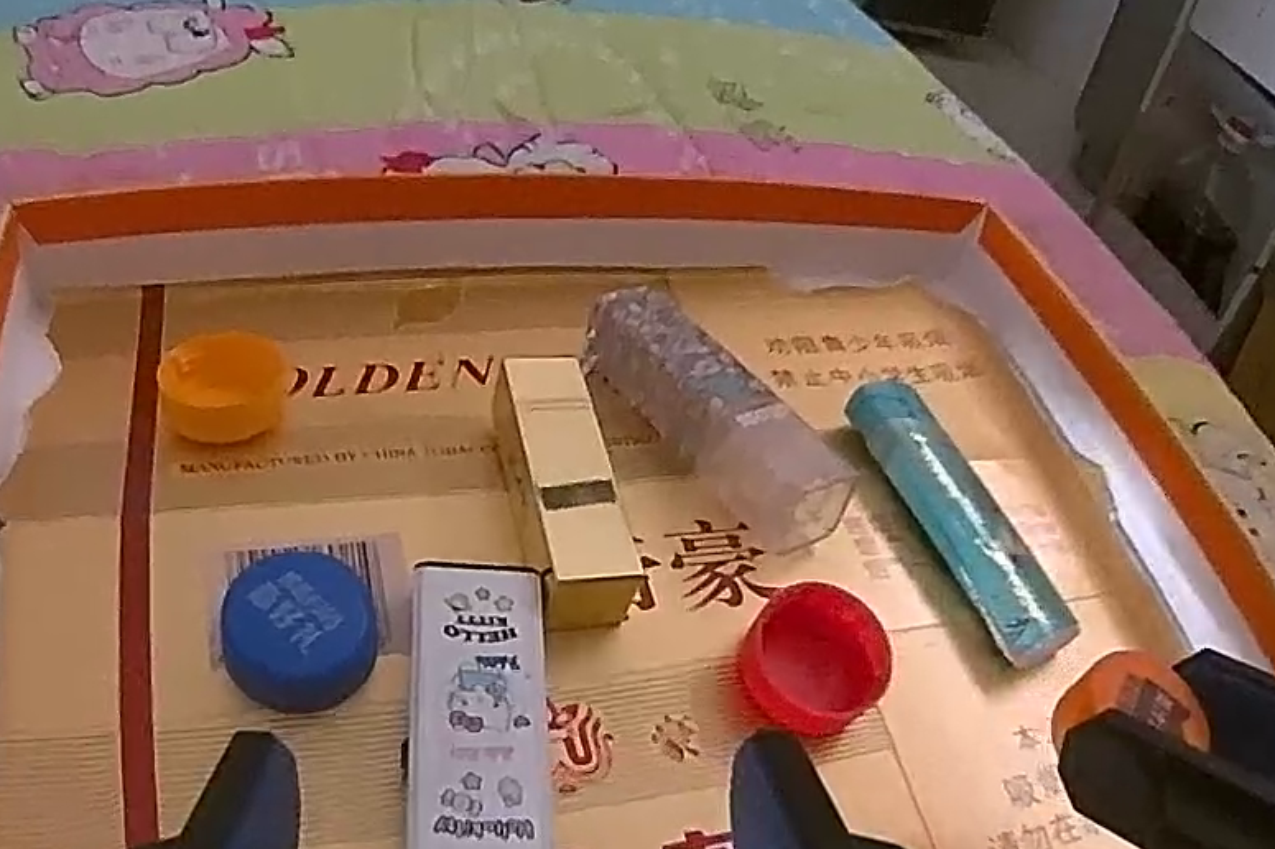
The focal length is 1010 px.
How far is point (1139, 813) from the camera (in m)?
0.133
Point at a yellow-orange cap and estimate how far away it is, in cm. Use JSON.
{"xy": [222, 389], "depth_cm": 22.4}
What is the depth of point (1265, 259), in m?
1.067
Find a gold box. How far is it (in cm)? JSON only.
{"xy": [571, 487], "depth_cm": 20.4}
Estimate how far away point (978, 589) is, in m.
0.219
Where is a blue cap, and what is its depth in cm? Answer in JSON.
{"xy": [296, 630], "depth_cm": 17.9}
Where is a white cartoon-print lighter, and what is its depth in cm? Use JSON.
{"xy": [481, 775], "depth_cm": 16.8}
